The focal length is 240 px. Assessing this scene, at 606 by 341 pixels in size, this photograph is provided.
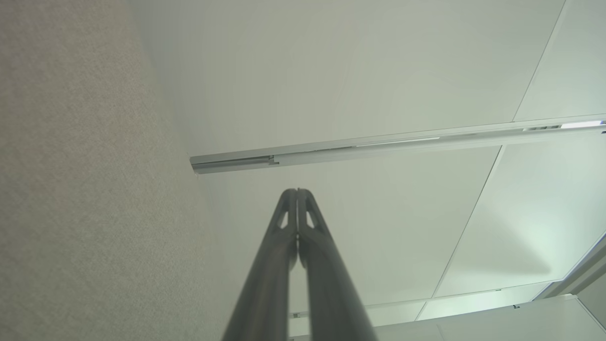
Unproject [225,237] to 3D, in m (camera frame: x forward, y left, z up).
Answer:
(0.931, 0.297, -0.257)

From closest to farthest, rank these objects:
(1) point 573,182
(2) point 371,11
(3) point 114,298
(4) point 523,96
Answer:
(3) point 114,298, (2) point 371,11, (4) point 523,96, (1) point 573,182

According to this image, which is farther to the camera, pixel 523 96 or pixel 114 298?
pixel 523 96

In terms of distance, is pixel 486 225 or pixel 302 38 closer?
pixel 302 38

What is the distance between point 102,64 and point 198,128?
0.48m

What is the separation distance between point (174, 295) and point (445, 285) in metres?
1.50

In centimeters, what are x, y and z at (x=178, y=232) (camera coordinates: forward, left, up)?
(31.2, 16.2, -8.1)

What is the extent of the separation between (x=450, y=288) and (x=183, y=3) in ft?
5.65

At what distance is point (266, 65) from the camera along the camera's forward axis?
0.61 metres

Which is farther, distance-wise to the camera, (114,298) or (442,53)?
(442,53)

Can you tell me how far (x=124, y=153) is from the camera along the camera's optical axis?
0.745ft

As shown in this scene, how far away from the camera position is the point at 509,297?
1445 millimetres

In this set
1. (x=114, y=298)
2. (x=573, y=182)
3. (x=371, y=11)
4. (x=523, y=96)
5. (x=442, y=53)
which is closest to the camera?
(x=114, y=298)

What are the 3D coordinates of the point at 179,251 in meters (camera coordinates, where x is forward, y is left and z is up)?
(0.308, 0.159, -0.105)

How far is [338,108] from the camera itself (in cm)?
69.8

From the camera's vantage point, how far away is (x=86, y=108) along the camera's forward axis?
0.19 meters

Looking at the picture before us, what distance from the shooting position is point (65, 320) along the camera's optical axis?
146mm

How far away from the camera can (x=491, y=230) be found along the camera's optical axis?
1105mm

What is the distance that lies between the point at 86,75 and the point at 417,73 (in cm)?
70.1

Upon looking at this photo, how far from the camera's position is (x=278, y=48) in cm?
59.0

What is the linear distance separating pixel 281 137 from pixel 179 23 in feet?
1.18

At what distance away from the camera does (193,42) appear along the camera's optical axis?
22.01 inches

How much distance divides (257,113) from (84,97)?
1.644ft
